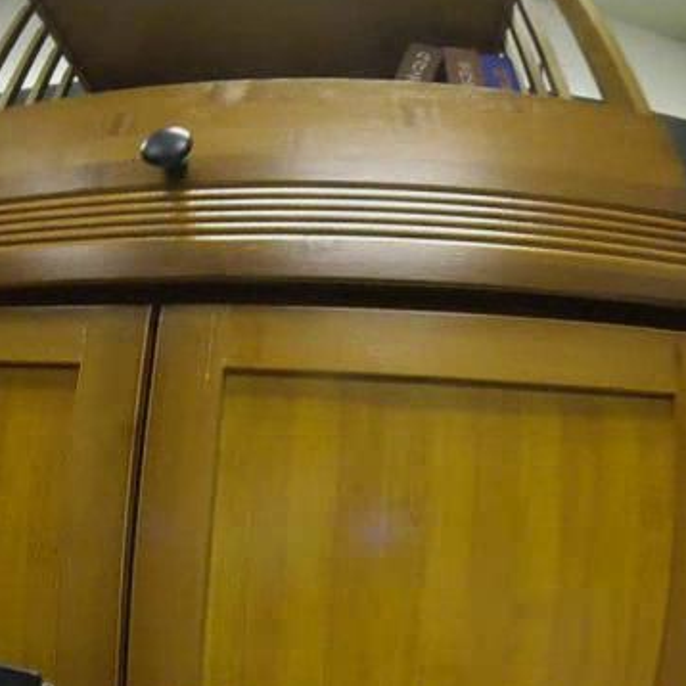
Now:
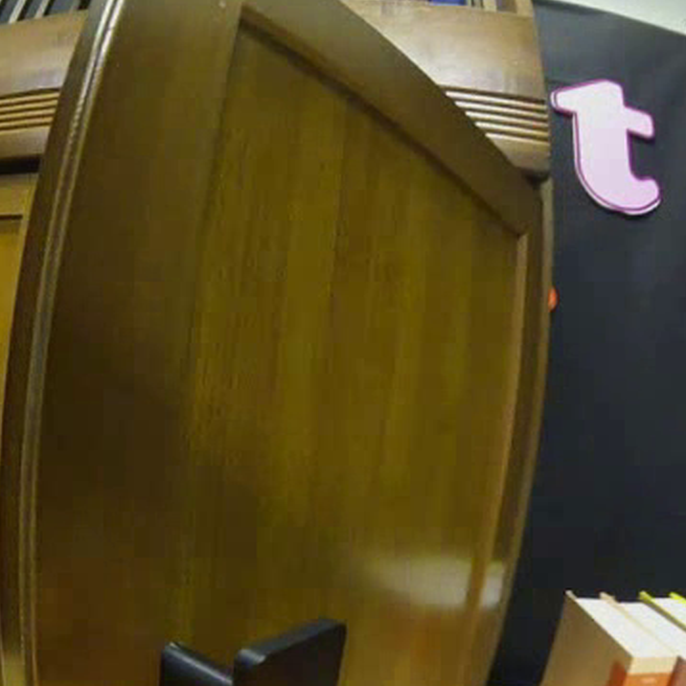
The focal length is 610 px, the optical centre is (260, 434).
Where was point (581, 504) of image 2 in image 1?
hidden
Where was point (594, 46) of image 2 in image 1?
hidden
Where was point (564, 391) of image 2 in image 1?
hidden
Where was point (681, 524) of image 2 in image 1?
out of view
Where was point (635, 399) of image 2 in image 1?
out of view
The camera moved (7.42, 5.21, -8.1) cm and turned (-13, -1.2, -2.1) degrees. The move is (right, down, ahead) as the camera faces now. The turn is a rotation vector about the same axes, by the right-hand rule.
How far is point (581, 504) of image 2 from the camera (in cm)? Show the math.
Match in image 1: hidden, so can't triangulate
Depth by eye ≈ 84.4 cm
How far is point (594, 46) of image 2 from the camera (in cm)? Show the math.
Match in image 1: hidden, so can't triangulate
Depth by eye ≈ 78.7 cm
